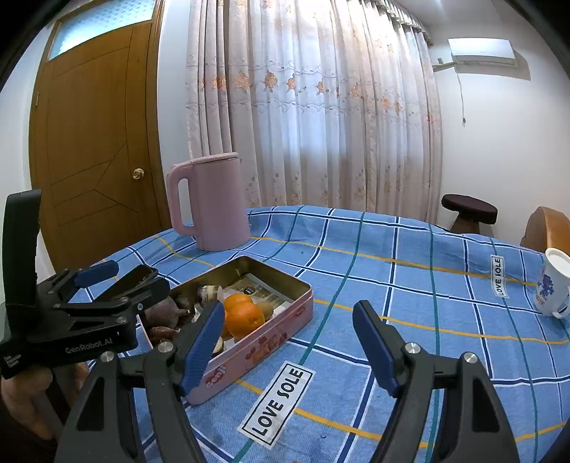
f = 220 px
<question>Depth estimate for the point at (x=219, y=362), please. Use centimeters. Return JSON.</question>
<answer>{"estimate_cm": 17}</answer>
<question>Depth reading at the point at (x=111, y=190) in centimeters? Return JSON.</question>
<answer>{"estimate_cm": 79}</answer>
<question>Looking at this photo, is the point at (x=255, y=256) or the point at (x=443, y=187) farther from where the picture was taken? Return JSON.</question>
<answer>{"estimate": "point at (x=443, y=187)"}</answer>
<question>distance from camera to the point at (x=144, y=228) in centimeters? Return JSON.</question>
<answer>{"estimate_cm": 97}</answer>
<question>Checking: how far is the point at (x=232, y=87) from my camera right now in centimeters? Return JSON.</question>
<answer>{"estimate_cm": 87}</answer>
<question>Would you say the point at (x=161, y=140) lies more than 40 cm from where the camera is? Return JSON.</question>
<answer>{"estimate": true}</answer>
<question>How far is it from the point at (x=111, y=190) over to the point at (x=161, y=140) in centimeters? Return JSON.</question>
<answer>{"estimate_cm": 36}</answer>
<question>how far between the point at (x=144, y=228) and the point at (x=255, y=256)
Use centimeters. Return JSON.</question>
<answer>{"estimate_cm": 87}</answer>
